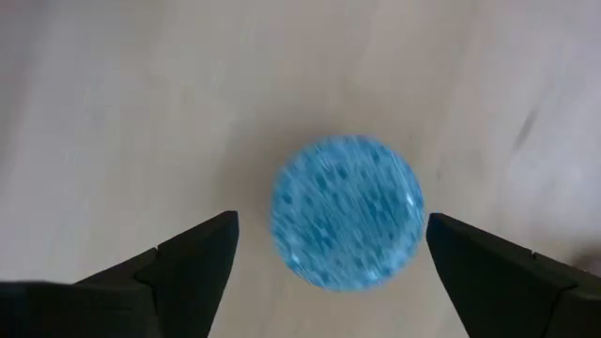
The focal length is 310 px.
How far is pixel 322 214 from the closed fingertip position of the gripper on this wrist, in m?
0.01

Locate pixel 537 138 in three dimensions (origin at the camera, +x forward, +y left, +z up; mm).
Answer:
(167, -130, 19)

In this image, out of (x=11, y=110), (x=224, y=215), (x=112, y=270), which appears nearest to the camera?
(x=112, y=270)

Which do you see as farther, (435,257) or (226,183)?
(226,183)

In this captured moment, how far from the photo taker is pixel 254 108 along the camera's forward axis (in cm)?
15.3

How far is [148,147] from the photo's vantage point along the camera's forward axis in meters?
0.15

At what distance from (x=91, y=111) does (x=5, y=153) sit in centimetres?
4.6

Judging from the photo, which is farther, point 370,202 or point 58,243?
point 58,243

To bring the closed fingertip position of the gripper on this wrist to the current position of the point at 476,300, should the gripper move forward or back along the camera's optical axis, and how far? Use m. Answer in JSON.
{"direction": "back", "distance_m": 0.029}

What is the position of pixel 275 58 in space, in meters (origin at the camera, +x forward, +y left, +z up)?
(0.152, 0.014, 0.057)

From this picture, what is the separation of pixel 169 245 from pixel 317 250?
0.198 feet

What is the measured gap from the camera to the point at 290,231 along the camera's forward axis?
120 mm

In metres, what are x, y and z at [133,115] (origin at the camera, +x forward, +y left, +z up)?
(0.149, 0.083, 0.028)

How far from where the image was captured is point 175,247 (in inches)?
2.94

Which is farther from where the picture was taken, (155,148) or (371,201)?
(155,148)

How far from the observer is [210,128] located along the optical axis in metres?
0.15

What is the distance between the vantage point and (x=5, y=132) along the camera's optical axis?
14.5 cm

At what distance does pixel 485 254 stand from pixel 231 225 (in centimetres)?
7.4

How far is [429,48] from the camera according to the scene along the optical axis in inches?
6.21

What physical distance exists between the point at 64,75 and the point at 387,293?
0.20 metres

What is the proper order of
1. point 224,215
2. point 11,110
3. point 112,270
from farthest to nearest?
point 11,110 > point 224,215 > point 112,270

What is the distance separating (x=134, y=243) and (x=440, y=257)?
14.3cm

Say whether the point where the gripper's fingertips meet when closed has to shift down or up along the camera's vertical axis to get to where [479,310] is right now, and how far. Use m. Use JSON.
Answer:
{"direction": "down", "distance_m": 0.017}

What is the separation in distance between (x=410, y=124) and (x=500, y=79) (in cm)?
5.6

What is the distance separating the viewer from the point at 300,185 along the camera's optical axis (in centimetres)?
12.1

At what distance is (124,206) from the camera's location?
15.2 cm

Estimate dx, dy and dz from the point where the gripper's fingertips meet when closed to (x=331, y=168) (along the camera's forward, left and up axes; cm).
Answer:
(1.0, -0.1, 2.0)
